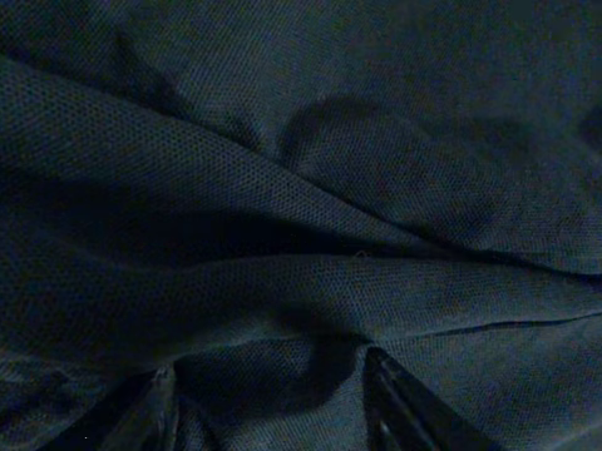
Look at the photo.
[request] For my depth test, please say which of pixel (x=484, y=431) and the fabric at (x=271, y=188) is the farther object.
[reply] Probably pixel (x=484, y=431).
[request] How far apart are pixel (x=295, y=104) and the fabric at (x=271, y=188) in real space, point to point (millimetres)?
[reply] roughly 25 millimetres
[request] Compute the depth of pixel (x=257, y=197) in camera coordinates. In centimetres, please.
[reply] About 9.7 centimetres.
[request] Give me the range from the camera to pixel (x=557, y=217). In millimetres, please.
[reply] Estimated at 132 millimetres.
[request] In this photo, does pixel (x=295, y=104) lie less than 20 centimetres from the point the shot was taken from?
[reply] yes
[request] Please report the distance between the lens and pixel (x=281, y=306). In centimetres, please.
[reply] Its depth is about 9.4 centimetres.
